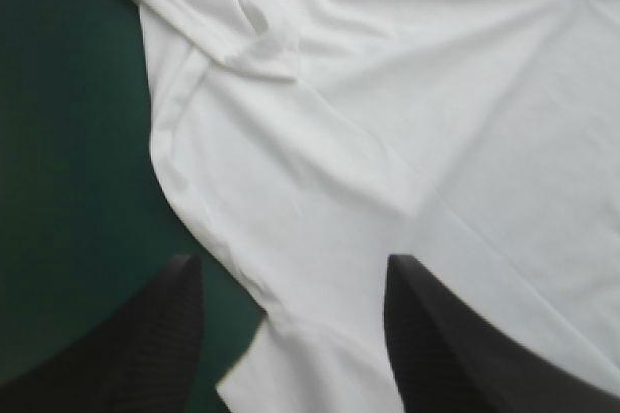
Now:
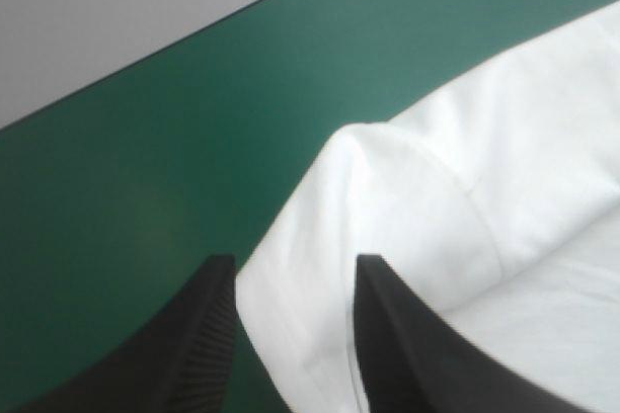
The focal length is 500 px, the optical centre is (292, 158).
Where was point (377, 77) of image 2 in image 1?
out of view
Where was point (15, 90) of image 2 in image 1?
out of view
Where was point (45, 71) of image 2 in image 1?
out of view
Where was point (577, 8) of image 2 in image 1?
out of view
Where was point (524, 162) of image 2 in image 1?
out of view
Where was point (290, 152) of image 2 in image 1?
out of view
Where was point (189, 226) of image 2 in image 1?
out of view
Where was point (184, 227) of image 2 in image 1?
out of view
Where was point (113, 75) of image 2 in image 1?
out of view
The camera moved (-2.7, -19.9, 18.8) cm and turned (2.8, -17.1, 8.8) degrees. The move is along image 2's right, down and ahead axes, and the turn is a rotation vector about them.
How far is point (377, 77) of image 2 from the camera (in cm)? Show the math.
Same point in image 1: out of view, so can't triangulate
Depth by eye ≈ 29.5 cm
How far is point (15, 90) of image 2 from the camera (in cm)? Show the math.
Same point in image 1: out of view, so can't triangulate
Depth by eye ≈ 37.2 cm
